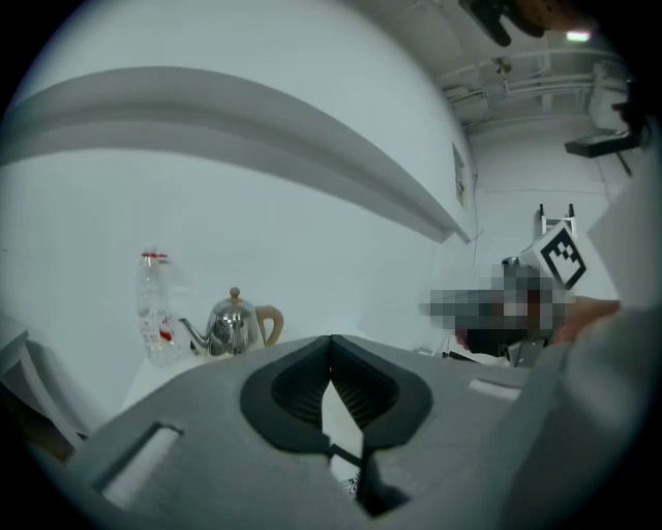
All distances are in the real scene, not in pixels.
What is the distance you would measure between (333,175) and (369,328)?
2.412 ft

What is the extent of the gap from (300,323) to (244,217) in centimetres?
39.5

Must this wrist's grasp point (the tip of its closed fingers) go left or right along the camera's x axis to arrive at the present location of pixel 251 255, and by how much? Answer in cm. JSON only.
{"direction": "left", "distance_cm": 23.8}

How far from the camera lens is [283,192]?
455 mm

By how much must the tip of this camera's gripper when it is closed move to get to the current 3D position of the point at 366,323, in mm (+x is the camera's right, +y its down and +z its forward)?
(171, 254, 635)

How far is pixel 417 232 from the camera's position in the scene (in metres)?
0.938

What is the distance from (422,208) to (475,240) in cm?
127.4

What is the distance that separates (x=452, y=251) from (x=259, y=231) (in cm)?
164.0

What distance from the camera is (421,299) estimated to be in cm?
109.8

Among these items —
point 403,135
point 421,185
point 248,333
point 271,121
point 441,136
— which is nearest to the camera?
point 248,333

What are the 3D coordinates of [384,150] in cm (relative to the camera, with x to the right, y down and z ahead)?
(18.3, -38.4, 45.4)

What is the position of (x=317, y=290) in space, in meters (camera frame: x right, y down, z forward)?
(-0.051, 0.102, 0.563)

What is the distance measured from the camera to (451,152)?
92.5 cm

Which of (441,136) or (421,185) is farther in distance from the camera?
(441,136)

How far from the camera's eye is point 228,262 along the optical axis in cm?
39.0

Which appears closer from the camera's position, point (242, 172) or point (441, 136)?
point (242, 172)

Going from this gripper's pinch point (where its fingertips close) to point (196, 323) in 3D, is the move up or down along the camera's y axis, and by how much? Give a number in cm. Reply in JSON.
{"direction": "down", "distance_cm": 11.9}

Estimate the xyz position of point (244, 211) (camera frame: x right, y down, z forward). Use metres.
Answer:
(-0.245, -0.144, 0.400)

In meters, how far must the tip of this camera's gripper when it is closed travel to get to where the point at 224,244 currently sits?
0.416

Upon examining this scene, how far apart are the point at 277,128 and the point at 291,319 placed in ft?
2.084

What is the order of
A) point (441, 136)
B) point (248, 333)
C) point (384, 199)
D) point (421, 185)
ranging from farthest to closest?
1. point (441, 136)
2. point (384, 199)
3. point (421, 185)
4. point (248, 333)

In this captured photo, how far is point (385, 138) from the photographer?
17.89 inches

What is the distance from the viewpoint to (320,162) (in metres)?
0.505

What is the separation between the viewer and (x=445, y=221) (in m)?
1.012

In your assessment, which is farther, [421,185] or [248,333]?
[421,185]

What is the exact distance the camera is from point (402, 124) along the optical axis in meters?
0.517

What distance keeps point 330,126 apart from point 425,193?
57.0 centimetres
